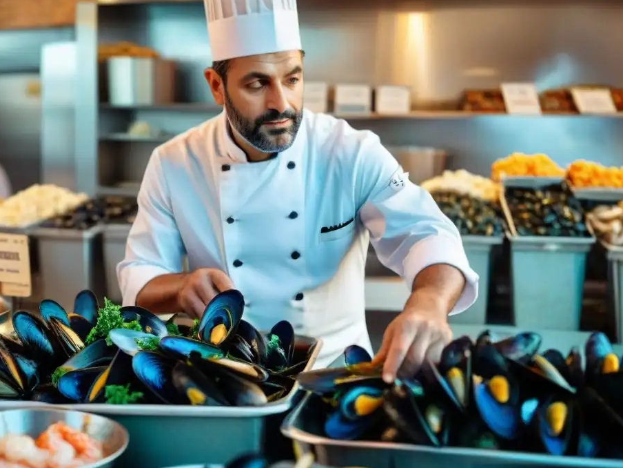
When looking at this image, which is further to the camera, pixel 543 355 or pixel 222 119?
pixel 222 119

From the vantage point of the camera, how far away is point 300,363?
1.44 metres

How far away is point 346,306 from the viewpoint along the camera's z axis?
2.33 m

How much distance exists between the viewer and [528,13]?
5066 mm

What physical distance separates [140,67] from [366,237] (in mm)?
3177

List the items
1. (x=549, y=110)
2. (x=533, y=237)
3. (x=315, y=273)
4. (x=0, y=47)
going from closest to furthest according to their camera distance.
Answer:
(x=315, y=273) < (x=533, y=237) < (x=549, y=110) < (x=0, y=47)

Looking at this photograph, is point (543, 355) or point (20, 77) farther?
point (20, 77)

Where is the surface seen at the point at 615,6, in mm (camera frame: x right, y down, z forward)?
(1970, -1474, 4953)

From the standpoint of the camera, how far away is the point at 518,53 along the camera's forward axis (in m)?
5.11

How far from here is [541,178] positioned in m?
3.85

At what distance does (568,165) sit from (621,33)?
92 cm

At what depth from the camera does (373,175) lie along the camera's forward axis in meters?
2.23

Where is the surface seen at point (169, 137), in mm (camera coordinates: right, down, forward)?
(-997, -682, 5338)

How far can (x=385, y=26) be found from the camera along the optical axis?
525cm

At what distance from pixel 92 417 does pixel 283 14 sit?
1.27 m

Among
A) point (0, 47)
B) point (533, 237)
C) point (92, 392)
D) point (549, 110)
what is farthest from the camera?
point (0, 47)

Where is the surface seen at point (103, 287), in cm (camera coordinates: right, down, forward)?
(-115, 30, 420)

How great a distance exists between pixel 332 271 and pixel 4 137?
4849 millimetres

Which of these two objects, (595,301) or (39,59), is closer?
(595,301)

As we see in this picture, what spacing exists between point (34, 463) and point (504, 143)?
4.51 metres

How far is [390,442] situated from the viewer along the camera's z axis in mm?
1090

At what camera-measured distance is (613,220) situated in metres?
3.56

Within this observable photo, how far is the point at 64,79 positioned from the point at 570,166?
3.49m
